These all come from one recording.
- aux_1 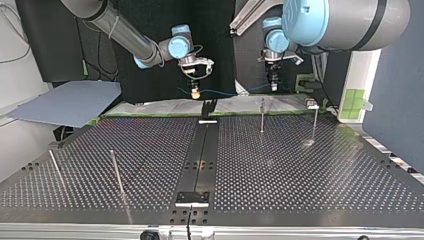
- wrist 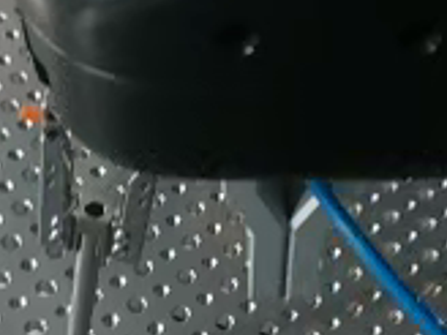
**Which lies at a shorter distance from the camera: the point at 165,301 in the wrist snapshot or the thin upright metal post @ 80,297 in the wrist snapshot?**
The thin upright metal post @ 80,297 in the wrist snapshot

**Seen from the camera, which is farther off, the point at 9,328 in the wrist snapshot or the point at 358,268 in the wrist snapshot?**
The point at 358,268 in the wrist snapshot

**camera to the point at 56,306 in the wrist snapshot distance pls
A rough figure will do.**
35 centimetres

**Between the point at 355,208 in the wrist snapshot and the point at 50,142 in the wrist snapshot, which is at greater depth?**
The point at 355,208 in the wrist snapshot

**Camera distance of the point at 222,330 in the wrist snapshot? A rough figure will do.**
36 centimetres

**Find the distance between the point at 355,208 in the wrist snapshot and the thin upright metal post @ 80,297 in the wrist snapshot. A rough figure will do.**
19 centimetres

